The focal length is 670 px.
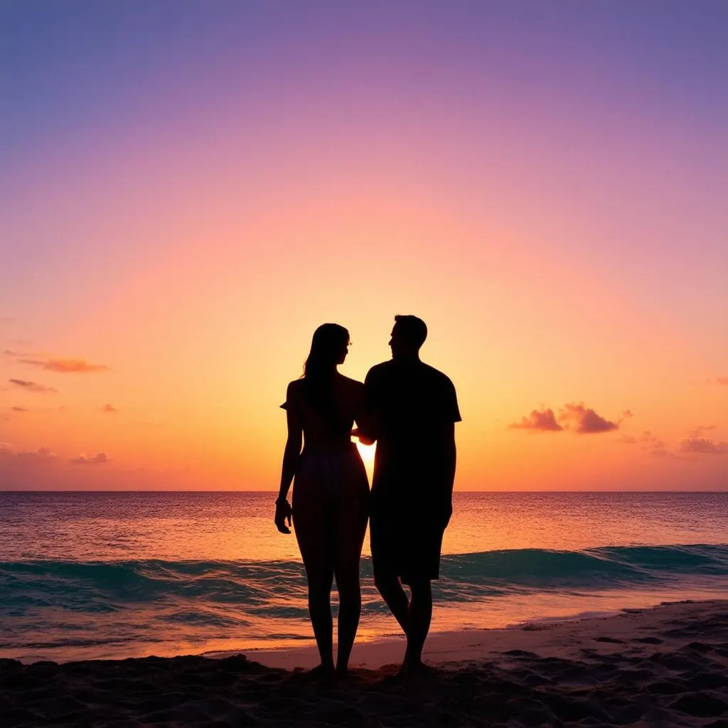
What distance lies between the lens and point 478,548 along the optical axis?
68.0 feet

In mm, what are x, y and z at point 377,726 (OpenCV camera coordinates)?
(70, 1927, 3549)

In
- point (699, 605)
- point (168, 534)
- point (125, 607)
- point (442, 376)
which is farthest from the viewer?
point (168, 534)

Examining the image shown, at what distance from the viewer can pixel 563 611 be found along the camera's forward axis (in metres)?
9.90

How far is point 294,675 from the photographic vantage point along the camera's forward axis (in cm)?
463

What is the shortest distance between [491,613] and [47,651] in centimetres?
612

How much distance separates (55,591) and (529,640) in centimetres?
943

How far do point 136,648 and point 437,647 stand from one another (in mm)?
3434

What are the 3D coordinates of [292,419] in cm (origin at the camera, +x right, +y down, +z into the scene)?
(-48, 37, 448)

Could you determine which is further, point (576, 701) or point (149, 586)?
point (149, 586)

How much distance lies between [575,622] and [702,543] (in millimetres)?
18099

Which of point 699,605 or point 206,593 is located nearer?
point 699,605

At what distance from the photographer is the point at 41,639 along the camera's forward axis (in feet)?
26.4

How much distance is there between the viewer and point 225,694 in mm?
4242

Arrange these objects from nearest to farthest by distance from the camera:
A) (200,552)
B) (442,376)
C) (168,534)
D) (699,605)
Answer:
(442,376) → (699,605) → (200,552) → (168,534)

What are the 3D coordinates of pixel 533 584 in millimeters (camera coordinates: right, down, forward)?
(3709, 4814, 14625)

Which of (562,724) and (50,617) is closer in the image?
(562,724)

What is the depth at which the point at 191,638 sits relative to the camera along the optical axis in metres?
8.30

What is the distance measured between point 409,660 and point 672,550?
18840 millimetres

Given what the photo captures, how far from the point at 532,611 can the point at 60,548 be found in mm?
17218

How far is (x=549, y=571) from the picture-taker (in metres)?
16.4

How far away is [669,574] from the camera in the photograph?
642 inches

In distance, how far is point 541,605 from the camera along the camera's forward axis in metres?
10.9
